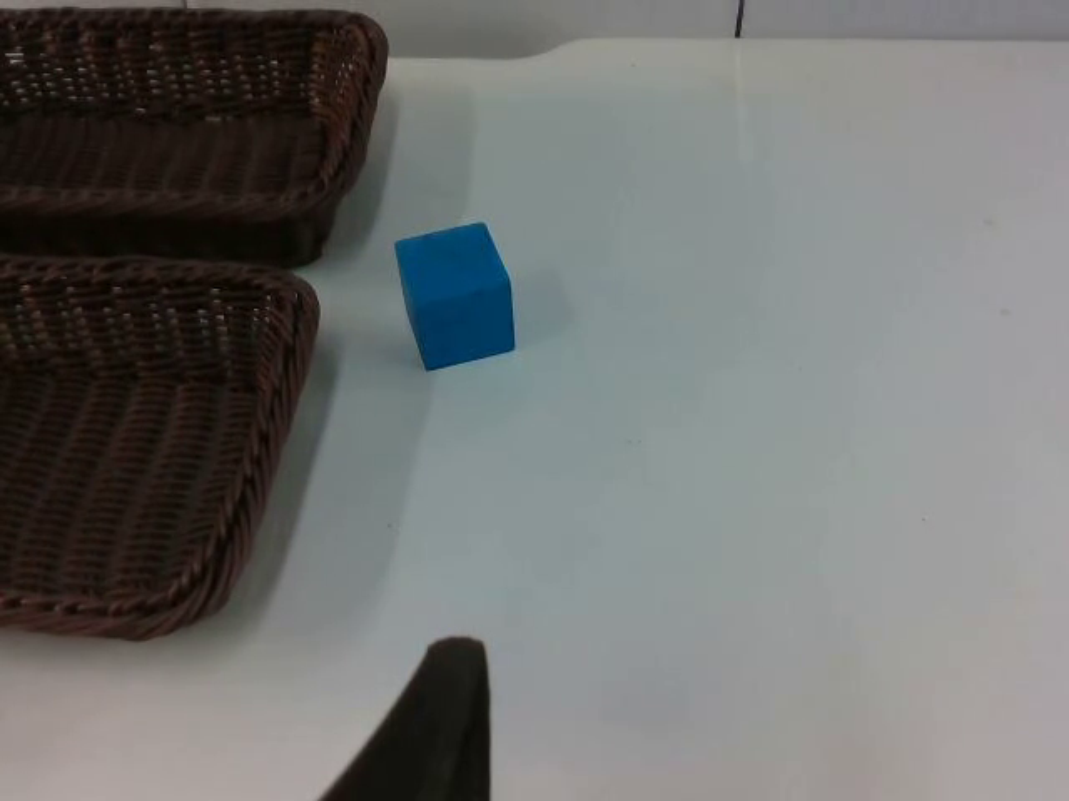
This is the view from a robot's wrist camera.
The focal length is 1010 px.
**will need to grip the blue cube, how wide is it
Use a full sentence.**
The true width of the blue cube is 0.051 m.

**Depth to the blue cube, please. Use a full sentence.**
The distance from the camera to the blue cube is 0.491 m.

